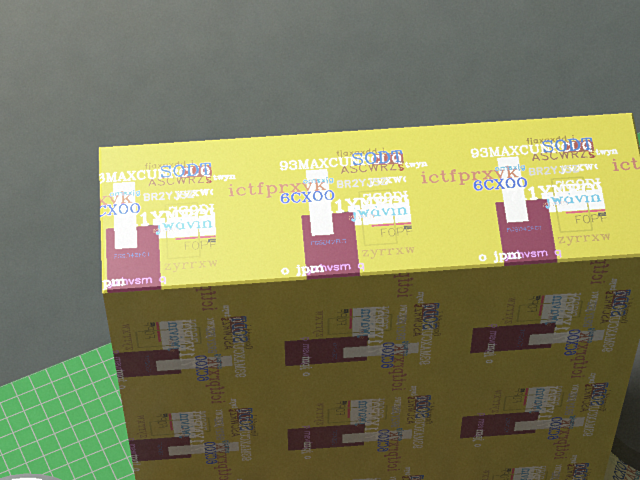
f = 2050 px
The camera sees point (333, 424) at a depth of 73.5 centimeters.
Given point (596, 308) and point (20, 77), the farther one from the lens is point (20, 77).
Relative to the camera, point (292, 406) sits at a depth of 72.1 centimeters.
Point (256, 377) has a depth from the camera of 70.2 centimeters.
